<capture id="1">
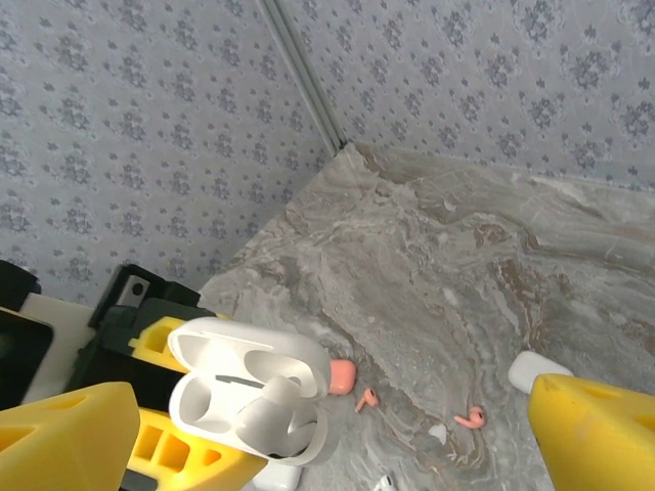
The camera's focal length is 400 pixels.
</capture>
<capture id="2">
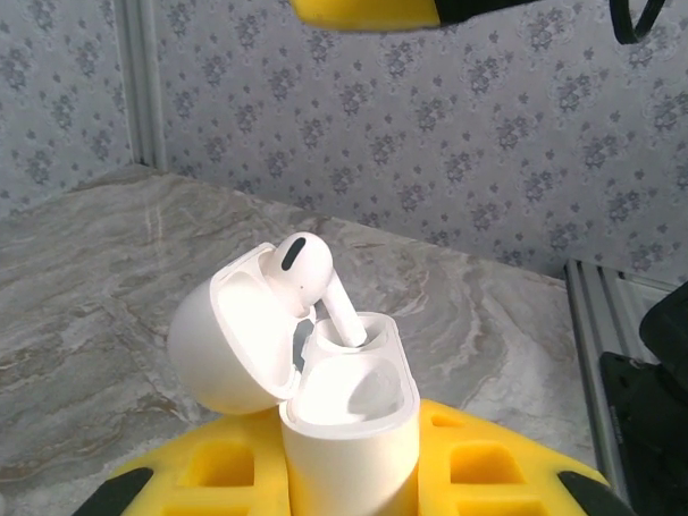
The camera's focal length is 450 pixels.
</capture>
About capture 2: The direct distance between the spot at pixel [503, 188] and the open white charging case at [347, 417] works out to 26 in.
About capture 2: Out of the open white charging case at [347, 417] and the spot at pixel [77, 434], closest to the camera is the open white charging case at [347, 417].
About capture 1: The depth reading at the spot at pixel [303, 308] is 25 in.
